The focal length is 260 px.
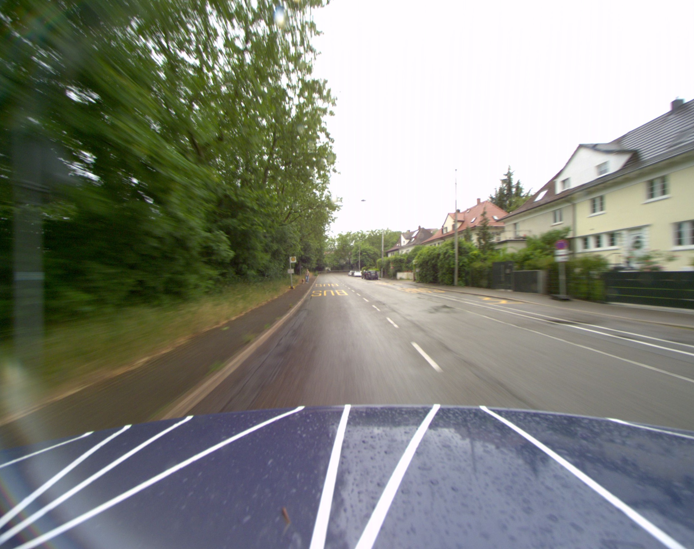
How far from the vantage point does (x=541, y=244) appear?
20.8 meters

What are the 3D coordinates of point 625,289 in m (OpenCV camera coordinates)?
(10.07, 0.55, 9.48)

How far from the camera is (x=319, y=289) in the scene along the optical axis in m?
21.9

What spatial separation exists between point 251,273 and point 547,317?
13473mm

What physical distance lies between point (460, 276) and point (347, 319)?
643 inches

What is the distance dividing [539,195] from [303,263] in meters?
29.7

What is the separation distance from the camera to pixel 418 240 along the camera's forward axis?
202 ft

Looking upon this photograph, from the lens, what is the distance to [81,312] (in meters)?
5.32

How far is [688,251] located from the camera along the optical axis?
1395cm

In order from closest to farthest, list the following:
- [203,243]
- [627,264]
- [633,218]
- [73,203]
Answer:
1. [73,203]
2. [203,243]
3. [627,264]
4. [633,218]

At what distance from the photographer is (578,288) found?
453 inches

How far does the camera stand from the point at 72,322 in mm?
5326

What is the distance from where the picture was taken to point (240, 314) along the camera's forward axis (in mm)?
8861

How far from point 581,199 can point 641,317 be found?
16.5m

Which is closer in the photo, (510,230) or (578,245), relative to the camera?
(578,245)

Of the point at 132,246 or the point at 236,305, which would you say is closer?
the point at 132,246

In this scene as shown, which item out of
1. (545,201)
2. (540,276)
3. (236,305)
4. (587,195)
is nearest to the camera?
(236,305)

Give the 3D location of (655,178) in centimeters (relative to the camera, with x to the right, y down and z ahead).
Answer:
(1817, -563, 1539)

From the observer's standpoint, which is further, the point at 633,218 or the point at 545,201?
the point at 545,201

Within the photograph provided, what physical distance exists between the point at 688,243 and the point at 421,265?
1769 cm

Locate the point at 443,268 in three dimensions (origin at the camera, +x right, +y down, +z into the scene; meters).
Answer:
(8.62, -0.48, 23.54)

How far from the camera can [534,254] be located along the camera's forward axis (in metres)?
21.1

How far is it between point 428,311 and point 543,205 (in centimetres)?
2086
